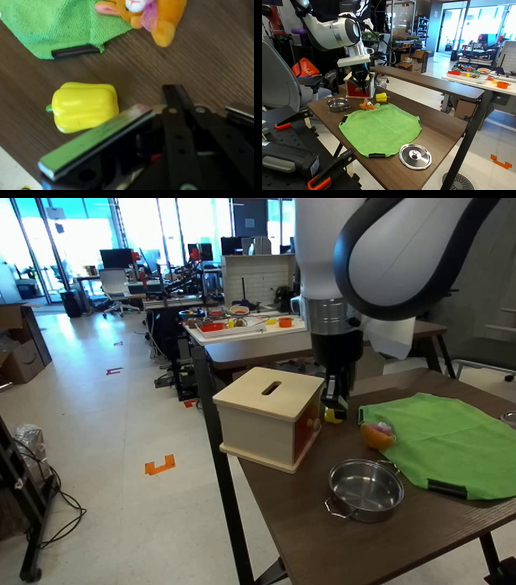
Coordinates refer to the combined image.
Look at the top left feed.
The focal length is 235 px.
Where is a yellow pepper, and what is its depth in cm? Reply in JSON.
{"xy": [85, 107], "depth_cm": 21.0}
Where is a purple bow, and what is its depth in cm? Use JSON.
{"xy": [150, 12], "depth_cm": 18.0}
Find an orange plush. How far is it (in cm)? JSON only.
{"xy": [167, 4], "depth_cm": 17.9}
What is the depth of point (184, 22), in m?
0.213
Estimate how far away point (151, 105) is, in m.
0.240
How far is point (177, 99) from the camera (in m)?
0.144
